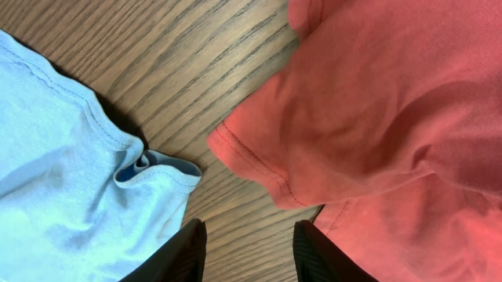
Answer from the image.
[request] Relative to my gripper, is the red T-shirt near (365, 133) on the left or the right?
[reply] Right, that's it.
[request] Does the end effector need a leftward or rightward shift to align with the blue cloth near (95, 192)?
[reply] Looks like left.
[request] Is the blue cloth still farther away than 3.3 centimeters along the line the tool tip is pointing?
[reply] yep
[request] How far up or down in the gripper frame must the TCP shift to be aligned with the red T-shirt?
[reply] I'd say 1.7 centimeters up.
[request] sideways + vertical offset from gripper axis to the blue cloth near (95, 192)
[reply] You'd move 11.5 centimeters left and 4.3 centimeters down.
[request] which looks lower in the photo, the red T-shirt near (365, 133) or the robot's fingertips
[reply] The robot's fingertips are lower in the photo.
